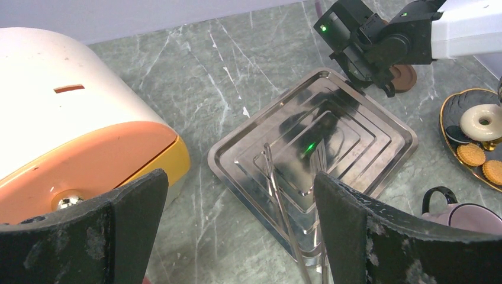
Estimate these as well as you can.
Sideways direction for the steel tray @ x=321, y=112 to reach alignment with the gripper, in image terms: left.
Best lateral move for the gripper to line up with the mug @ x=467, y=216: right.
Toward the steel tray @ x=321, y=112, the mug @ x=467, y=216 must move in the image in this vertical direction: up.
